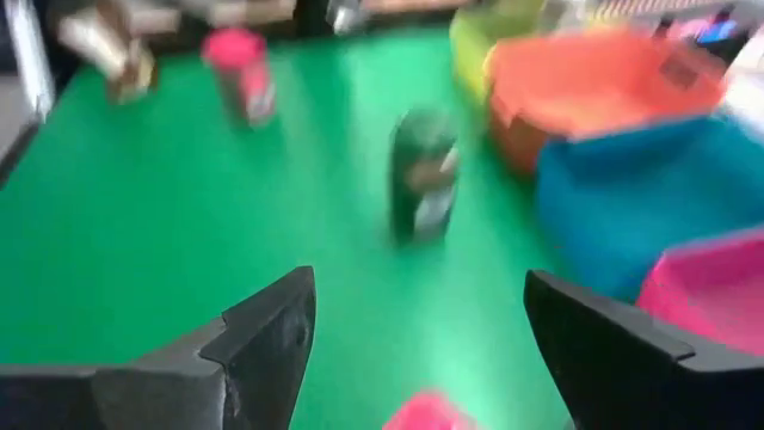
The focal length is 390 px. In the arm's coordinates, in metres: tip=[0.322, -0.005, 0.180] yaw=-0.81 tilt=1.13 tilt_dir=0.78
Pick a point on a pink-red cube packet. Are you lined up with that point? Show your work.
Pink-red cube packet: at (427, 412)
Spot straight below the gripper: (419, 406)
Offset right in the image: about 0.004 m
Offset up in the image: about -0.003 m
Image right, in the arm's axes = (cos(yaw), sin(yaw)) = (cos(-0.81), sin(-0.81)) = (0.689, -0.724)
Image up, in the arm's axes = (-sin(yaw), cos(yaw)) = (0.724, 0.689)
Move = offset right * image right + offset up * image up = 0.004 * (0.689, -0.724) + (-0.003) * (0.724, 0.689) = (0.001, -0.005) m
New position = tip + move = (0.322, -0.005) + (0.001, -0.005) = (0.323, -0.010) m
Length of the move = sqrt(0.001^2 + (-0.005)^2) = 0.005 m
Lined up (within 0.02 m)? 0.005 < 0.02, so yes
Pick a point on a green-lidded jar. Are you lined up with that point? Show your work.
Green-lidded jar: at (425, 157)
Spot straight below the gripper: (419, 406)
Offset right in the image: about 0.012 m
Offset up in the image: about 0.157 m
Image right, in the arm's axes = (cos(yaw), sin(yaw)) = (cos(-0.81), sin(-0.81)) = (0.689, -0.724)
Image up, in the arm's axes = (-sin(yaw), cos(yaw)) = (0.724, 0.689)
Move = offset right * image right + offset up * image up = 0.012 * (0.689, -0.724) + 0.157 * (0.724, 0.689) = (0.122, 0.099) m
New position = tip + move = (0.322, -0.005) + (0.122, 0.099) = (0.444, 0.094) m
Length of the move = sqrt(0.122^2 + 0.099^2) = 0.157 m
Lined up (within 0.02 m)? 0.157 >= 0.02, so no
